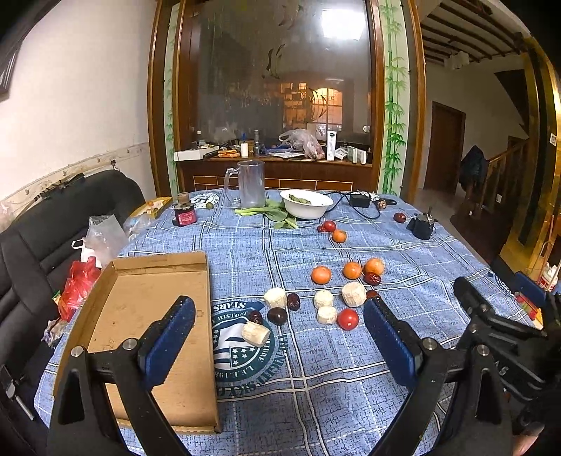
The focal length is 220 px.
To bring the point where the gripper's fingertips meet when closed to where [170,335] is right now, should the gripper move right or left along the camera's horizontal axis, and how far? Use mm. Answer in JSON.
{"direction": "left", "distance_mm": 47}

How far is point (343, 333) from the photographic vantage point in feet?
0.876

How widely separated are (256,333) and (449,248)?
52.0 cm

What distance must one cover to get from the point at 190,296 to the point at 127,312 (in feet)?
0.381

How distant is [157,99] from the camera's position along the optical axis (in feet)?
3.752

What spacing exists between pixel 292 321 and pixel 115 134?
67.03 inches

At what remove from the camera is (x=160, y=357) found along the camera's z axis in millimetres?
66

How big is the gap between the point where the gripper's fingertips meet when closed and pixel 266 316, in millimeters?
188

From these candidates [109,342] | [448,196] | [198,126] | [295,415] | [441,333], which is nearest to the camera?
[295,415]

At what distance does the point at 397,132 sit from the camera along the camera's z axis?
3.427 feet

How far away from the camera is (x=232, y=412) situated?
168mm

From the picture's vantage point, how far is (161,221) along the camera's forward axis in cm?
56.1

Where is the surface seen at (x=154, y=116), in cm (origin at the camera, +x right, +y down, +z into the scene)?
(-89.5, -85.6, 117.8)

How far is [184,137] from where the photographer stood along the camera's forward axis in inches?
49.06

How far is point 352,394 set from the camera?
0.607 ft

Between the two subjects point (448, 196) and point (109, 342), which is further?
point (448, 196)

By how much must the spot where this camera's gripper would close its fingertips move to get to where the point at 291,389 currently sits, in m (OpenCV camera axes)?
(0.013, 0.136, 0.065)

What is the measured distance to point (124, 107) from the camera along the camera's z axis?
110.2cm

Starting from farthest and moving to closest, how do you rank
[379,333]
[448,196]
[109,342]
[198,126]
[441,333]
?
1. [448,196]
2. [198,126]
3. [441,333]
4. [109,342]
5. [379,333]

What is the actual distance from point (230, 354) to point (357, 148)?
3.943 feet

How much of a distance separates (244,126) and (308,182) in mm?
578

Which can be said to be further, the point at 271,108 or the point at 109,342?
the point at 271,108

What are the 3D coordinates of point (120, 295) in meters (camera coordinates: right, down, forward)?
(-0.283, 0.106, 0.296)

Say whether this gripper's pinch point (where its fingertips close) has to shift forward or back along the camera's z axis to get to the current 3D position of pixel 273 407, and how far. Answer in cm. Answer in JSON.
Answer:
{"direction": "forward", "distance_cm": 4.5}

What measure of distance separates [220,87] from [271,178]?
2.429 ft

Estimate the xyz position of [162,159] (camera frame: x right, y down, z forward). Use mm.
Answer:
(-885, -583, 1381)

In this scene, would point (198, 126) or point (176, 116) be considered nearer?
point (176, 116)
